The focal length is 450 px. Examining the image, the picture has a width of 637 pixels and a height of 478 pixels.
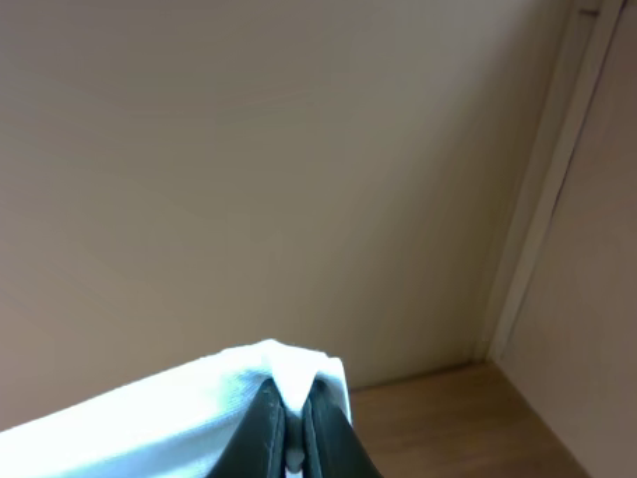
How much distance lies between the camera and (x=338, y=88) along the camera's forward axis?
0.535m

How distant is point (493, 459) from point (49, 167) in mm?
767

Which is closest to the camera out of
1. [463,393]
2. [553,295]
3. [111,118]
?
[111,118]

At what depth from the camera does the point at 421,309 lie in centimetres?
79.3

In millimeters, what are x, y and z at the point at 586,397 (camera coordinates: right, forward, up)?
(406, 702, -241)

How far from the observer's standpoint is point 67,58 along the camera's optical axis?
43.4 cm

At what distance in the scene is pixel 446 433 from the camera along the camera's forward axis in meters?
0.783

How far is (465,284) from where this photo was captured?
78.9 centimetres

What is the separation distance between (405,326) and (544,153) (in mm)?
357

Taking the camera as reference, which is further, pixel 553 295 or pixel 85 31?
pixel 553 295

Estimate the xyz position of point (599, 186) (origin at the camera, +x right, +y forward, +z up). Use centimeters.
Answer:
(38.0, 62.1, 7.1)

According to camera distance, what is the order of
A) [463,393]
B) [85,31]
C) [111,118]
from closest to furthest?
[85,31] → [111,118] → [463,393]

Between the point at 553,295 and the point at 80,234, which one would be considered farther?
the point at 553,295

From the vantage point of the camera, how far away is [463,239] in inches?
28.78

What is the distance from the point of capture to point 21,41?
0.415m

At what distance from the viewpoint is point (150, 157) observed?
0.514 metres

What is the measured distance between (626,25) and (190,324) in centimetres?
69.1

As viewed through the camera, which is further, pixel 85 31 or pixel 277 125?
pixel 277 125

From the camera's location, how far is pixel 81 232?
0.542 m

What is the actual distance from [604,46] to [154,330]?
0.715m

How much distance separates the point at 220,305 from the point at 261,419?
2.014 ft

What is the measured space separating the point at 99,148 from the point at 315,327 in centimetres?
42.5

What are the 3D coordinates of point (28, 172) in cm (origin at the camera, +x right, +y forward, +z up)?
(-32.0, 48.5, 7.3)
